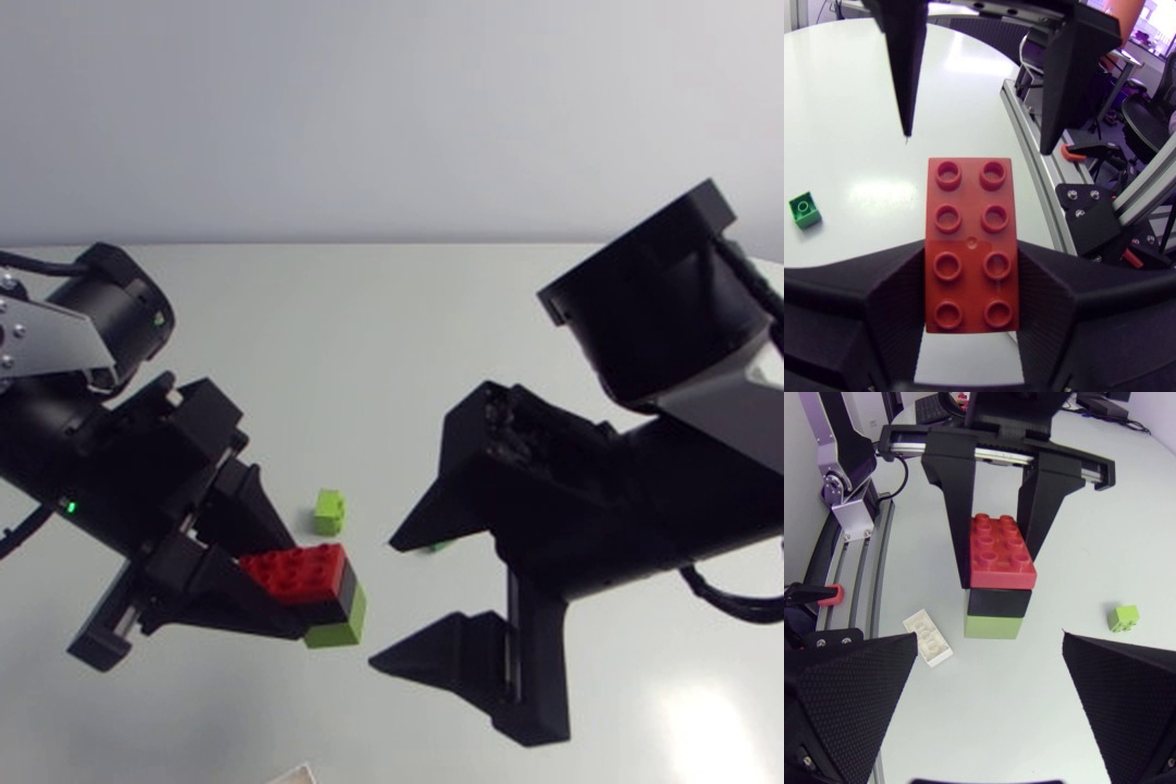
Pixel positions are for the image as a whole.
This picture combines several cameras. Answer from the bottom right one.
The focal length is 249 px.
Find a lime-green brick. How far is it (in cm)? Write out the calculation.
Location: (994, 623)
Endpoints: (965, 626), (1020, 629)
Size in pixels = √((1020 - 965)² + (629 - 626)²) = 55 px
True size ≈ 3.1 cm
Distance from the camera = focal length × true size / size in pixels = 249 × 3.1 / 55 = 14.0 cm
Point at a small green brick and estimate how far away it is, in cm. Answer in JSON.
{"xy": [1124, 619], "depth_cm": 26.5}
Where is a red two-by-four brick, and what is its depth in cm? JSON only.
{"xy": [1003, 553], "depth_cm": 12.8}
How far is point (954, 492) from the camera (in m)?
0.131
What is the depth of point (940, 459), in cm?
12.3
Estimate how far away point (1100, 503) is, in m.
0.436
